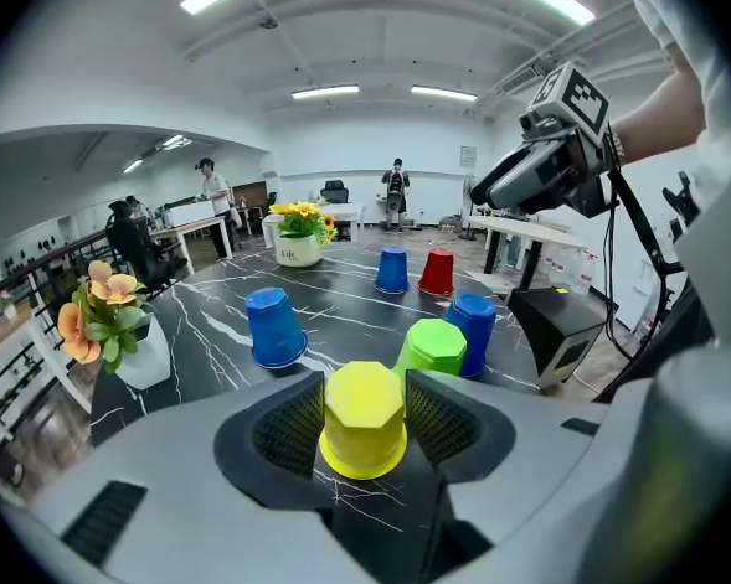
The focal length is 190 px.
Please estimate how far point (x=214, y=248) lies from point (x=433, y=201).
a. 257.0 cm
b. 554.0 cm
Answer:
b
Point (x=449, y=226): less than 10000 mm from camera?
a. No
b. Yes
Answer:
b
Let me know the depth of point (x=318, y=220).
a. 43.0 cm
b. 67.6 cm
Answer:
a
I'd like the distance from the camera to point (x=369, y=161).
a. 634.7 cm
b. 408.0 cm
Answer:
b
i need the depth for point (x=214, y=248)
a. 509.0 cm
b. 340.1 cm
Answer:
b
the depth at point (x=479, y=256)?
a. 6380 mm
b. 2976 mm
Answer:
b
